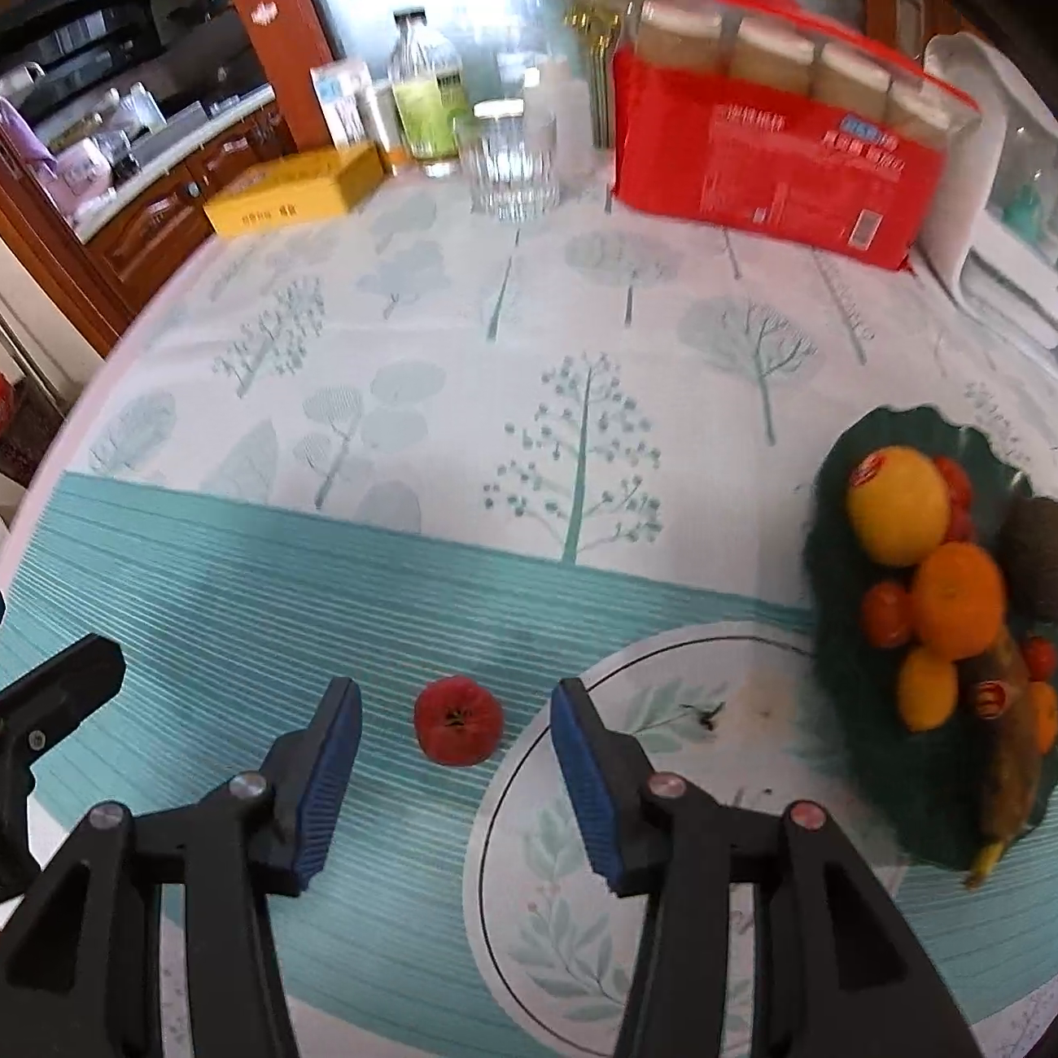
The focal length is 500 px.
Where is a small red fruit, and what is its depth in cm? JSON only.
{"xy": [458, 720], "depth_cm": 16.9}
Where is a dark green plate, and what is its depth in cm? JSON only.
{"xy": [861, 440], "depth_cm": 18.1}
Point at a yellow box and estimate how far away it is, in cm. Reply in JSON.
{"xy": [292, 196], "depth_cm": 37.9}
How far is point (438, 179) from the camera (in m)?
0.397
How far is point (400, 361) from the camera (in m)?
0.282
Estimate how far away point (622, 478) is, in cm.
22.5
